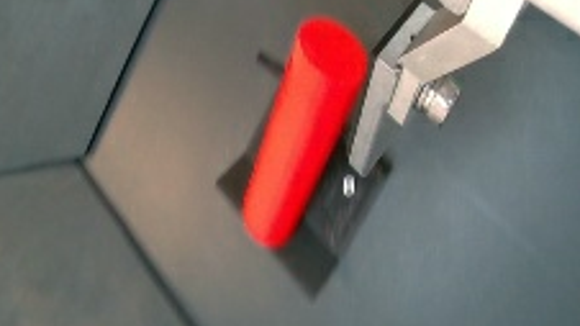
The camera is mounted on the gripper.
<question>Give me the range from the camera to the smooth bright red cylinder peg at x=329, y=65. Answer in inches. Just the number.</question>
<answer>9.9</answer>
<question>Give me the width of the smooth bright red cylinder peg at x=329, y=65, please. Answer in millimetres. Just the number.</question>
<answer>51</answer>
